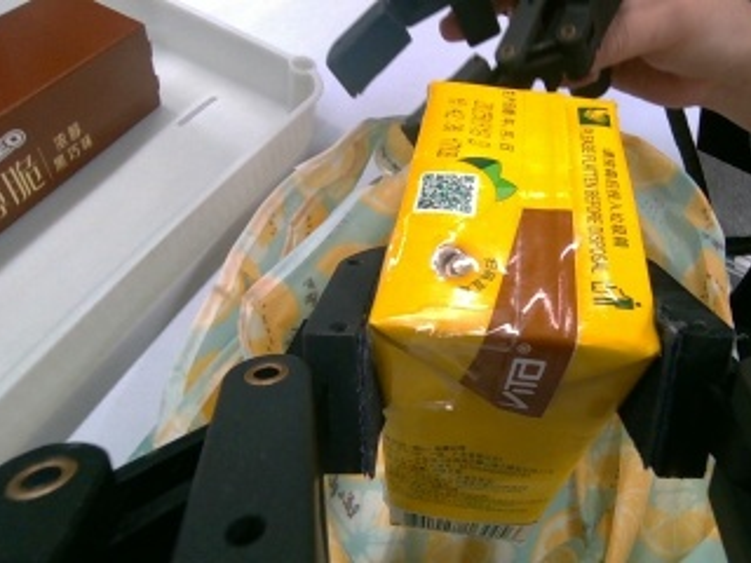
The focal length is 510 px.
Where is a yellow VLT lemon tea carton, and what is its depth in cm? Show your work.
Pixel: (515, 341)
Endpoints: (377, 297), (654, 330)
Apparent size = sqrt((654 - 377)**2 + (330 - 297)**2) = 279 px
Physical size ~ 4.1 cm
Depth = focal length * physical size / apparent size = 510 * 4.1 / 279 = 7.5 cm
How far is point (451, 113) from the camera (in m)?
0.10
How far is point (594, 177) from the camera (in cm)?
9.2
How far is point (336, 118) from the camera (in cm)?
34.4
